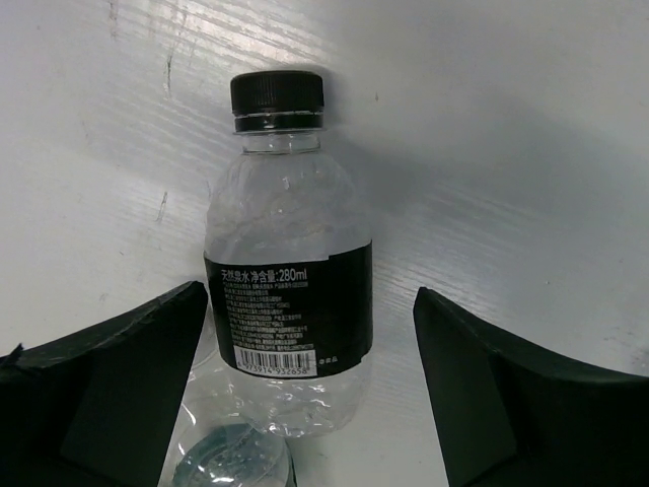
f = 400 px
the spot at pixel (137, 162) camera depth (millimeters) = 168
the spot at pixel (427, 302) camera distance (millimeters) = 132
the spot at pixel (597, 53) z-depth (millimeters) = 140
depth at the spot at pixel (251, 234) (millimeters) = 128
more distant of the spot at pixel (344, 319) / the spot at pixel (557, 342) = spot at pixel (557, 342)
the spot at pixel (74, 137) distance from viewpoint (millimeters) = 165
